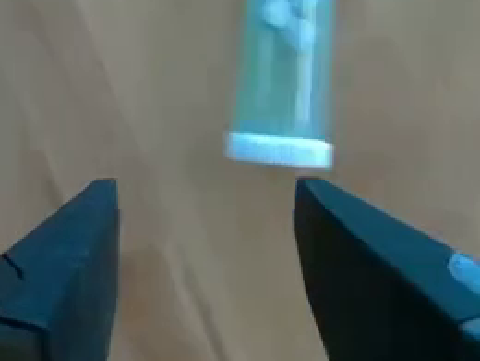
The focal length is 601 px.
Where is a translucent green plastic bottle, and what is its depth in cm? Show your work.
Position in the image: (283, 43)
Edge pixels: (242, 45), (331, 47)
Apparent size = sqrt((331 - 242)^2 + (47 - 45)^2) = 89 px
Real size: about 2.6 cm
Distance from the camera = focal length * real size / apparent size = 601 * 2.6 / 89 = 17.6 cm
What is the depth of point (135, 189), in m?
0.330
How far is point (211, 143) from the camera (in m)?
0.326
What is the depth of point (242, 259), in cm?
32.4
